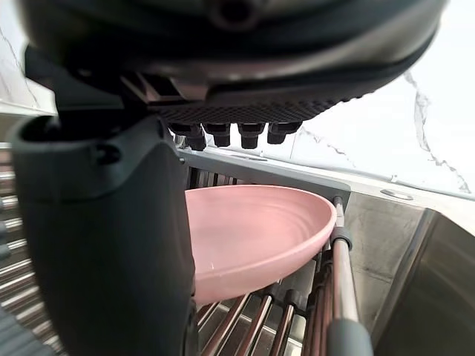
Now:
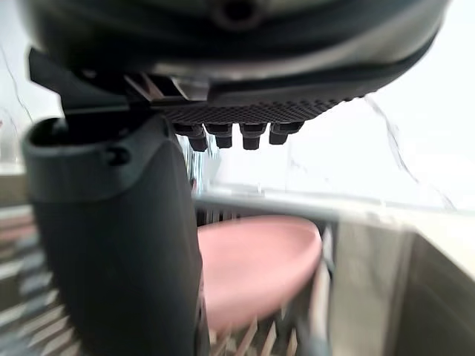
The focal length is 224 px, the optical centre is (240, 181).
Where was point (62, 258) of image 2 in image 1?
on the gripper
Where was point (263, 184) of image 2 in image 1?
[267, 150]
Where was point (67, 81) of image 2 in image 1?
on the gripper
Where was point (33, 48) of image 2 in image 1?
on the gripper
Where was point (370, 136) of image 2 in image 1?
[396, 106]
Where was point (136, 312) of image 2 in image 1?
on the gripper
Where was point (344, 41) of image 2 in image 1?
on the gripper
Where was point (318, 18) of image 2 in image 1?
on the gripper
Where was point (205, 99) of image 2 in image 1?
on the gripper
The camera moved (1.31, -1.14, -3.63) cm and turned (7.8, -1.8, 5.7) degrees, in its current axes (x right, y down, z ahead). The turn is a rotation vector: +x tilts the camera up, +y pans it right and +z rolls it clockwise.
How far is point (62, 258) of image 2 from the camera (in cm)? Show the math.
In image 1: it moves with the camera, so can't triangulate
Depth ≈ 4.5 cm
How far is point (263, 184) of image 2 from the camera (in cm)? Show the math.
In image 1: (267, 150)
Lens distortion: small
Without the rotation = (267, 150) rotated by (-7.8, 1.8, -5.7) degrees = (272, 178)
Disparity in x = 272 − 263 = 9 px, too small to triangulate
Depth ≈ 44.5 cm
